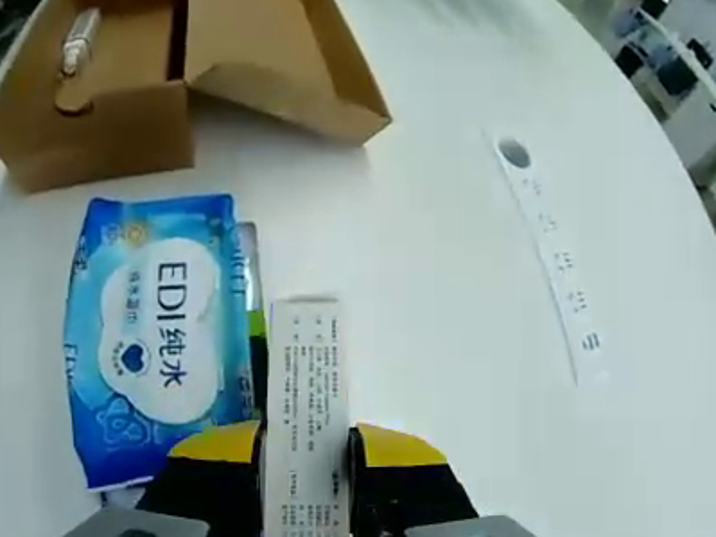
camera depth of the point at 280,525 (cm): 9.1
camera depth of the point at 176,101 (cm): 20.3
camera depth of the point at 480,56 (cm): 45.5
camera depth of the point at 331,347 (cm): 12.6
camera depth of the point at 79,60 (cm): 26.5
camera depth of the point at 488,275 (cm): 30.5
